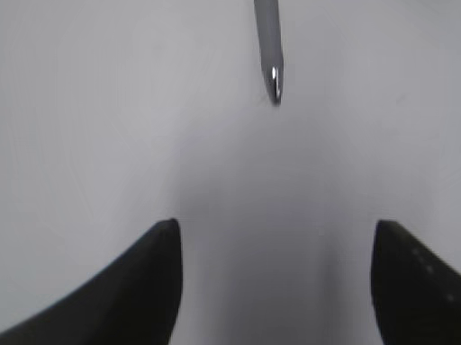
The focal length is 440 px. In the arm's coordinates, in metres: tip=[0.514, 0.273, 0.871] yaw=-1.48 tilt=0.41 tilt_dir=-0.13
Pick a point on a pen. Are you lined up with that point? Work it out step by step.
Pen: at (267, 15)
Spot straight below the gripper: (255, 212)
Error right in the picture ~ 0.005 m
Error up in the picture ~ 0.094 m
Picture right, in the arm's axes = (cos(yaw), sin(yaw)) = (cos(-1.48), sin(-1.48)) = (0.091, -0.996)
Picture up, in the arm's axes = (-sin(yaw), cos(yaw)) = (0.996, 0.091)
Move = error right * picture right + error up * picture up = 0.005 * (0.091, -0.996) + 0.094 * (0.996, 0.091) = (0.094, 0.004) m
Target = tip + move = (0.514, 0.273) + (0.094, 0.004) = (0.608, 0.277) m
Distance to move = sqrt(0.094**2 + 0.004**2) = 0.094 m
Lined up (within 0.02 m)? 0.094 >= 0.02, so no
